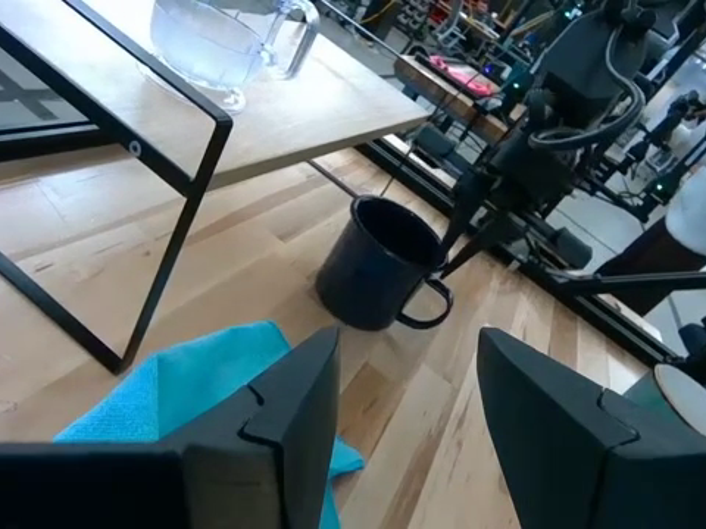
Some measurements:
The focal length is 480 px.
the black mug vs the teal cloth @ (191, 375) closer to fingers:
the teal cloth
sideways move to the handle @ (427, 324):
0.04 metres right
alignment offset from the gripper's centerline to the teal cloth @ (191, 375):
0.12 metres left and 0.11 metres down
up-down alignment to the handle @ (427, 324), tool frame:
0.17 metres down
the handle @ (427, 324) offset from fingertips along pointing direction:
0.35 metres
